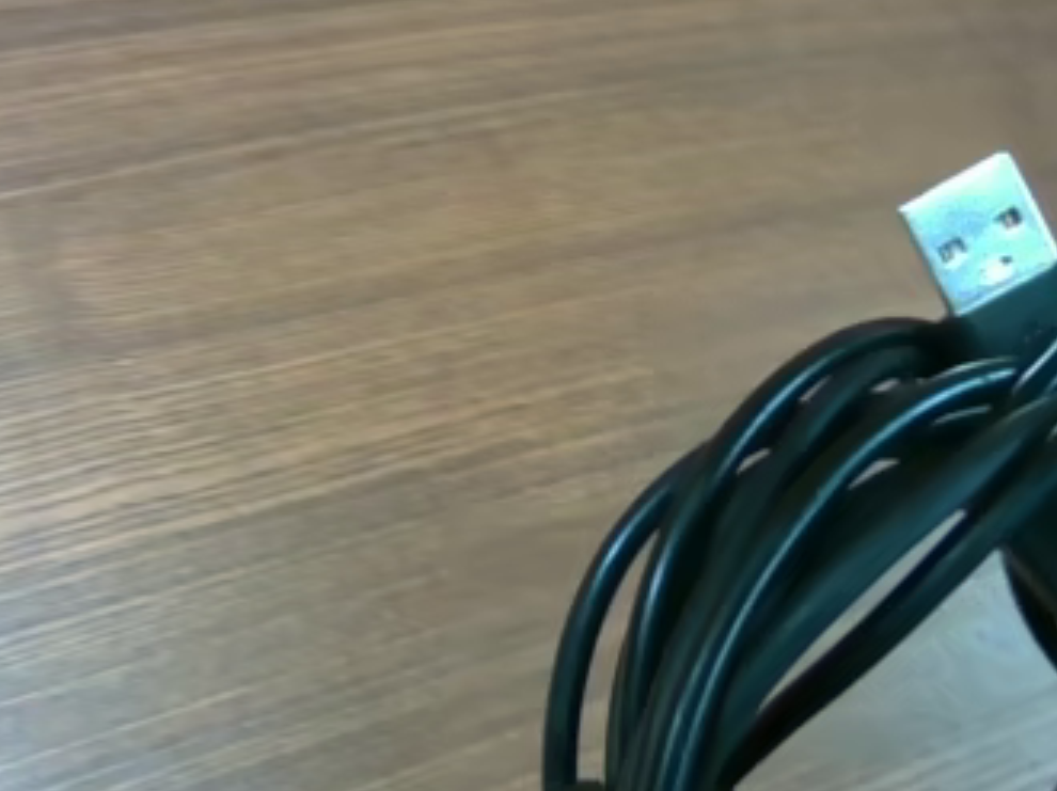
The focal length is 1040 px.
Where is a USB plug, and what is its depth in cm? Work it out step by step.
Pixel: (1013, 286)
Endpoints: (942, 296), (1048, 231)
Size in the image = sqrt((1048 - 942)^2 + (296 - 231)^2) = 124 px
Physical size: about 1.3 cm
Distance = focal length * physical size / size in the image = 1040 * 1.3 / 124 = 10.9 cm
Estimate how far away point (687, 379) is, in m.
0.33
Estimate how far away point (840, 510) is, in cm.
9.1
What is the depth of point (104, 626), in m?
0.27
